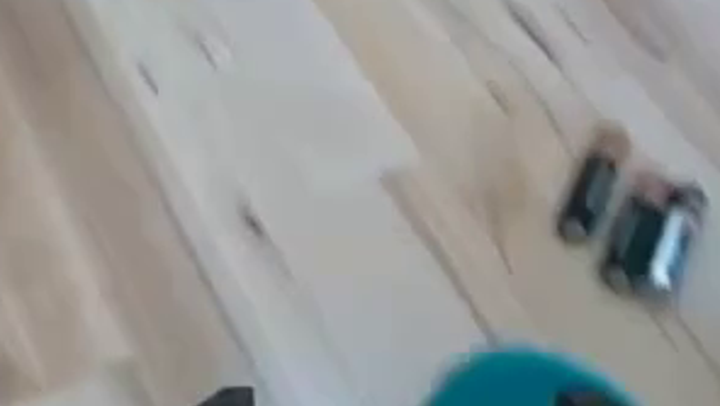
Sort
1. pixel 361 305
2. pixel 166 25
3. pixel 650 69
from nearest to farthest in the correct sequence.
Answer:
1. pixel 361 305
2. pixel 166 25
3. pixel 650 69

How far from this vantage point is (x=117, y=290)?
0.261 metres

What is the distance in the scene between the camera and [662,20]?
372 millimetres

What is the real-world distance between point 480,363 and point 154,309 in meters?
0.123

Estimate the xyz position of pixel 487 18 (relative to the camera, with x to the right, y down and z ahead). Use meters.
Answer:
(0.055, -0.080, 0.357)

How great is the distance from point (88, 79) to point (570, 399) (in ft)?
0.846

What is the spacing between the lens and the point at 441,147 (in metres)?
0.315

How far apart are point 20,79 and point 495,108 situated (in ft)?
0.614

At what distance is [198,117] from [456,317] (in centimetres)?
12.4

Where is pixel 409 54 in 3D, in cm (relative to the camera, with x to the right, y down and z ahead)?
(2.0, -6.1, 33.9)

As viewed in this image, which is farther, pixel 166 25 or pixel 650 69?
pixel 650 69

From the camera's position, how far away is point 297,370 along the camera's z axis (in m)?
0.256

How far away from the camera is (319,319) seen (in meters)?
0.267

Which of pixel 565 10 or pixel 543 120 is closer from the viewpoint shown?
pixel 543 120

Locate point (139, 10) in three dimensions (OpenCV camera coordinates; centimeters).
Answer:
(-9.1, -7.8, 32.9)

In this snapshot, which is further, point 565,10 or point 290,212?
point 565,10

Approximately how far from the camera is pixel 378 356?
263 mm

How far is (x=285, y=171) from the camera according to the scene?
298 millimetres

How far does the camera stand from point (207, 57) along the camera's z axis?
0.322m

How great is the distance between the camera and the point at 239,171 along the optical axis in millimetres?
295

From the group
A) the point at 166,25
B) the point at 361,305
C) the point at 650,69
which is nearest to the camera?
the point at 361,305

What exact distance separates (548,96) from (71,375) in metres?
0.218

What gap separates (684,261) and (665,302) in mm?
16
